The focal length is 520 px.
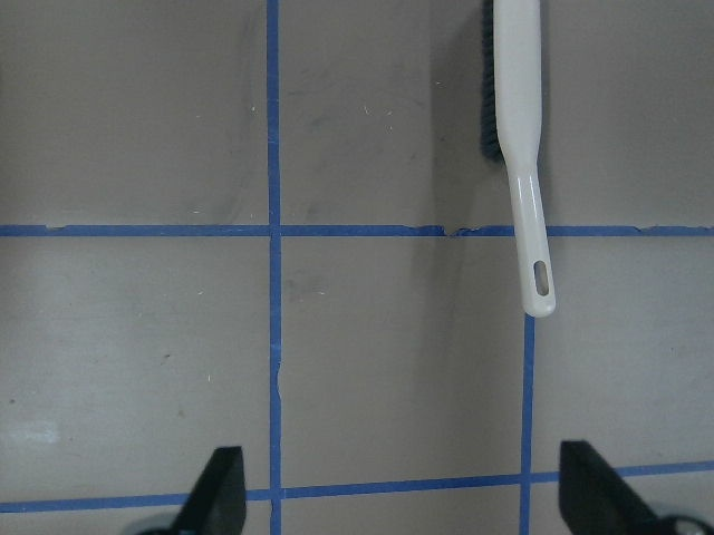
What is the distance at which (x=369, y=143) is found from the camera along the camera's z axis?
1.514 feet

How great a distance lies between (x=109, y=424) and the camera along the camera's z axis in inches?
17.66

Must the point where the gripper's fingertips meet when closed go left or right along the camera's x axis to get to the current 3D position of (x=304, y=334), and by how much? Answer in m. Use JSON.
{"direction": "left", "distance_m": 0.061}

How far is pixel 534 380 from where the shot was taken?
495 millimetres

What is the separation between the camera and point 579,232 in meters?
0.491

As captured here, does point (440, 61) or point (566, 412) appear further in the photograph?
point (566, 412)

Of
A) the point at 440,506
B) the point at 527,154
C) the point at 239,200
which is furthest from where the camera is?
the point at 440,506

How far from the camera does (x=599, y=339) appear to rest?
0.500 metres

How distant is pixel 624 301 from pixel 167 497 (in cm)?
46.2

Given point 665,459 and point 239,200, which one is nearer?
point 239,200

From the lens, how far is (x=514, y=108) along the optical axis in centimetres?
42.0

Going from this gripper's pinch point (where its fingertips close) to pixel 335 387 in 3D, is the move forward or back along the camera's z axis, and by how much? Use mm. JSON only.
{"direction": "forward", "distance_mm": 311}

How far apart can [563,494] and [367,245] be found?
0.338 m

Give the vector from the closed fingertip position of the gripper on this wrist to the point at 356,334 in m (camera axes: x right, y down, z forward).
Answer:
(-0.014, 0.002, 0.310)

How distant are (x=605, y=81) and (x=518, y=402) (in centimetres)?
31.4

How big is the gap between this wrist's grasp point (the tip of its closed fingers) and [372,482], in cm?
35.0

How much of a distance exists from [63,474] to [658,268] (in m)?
0.580

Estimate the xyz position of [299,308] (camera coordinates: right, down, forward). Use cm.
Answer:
(-5.3, 3.5, 46.3)

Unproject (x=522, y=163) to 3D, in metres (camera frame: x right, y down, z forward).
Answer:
(0.133, -0.086, 0.419)

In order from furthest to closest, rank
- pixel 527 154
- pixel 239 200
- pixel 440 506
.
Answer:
pixel 440 506 > pixel 239 200 > pixel 527 154

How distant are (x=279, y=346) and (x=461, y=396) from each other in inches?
6.94

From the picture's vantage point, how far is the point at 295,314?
1.518 feet

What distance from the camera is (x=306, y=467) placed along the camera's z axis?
47.2 cm

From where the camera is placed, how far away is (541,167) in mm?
482

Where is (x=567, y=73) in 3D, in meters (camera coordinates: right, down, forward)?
(0.193, -0.182, 0.479)

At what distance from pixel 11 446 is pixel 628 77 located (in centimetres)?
64.5
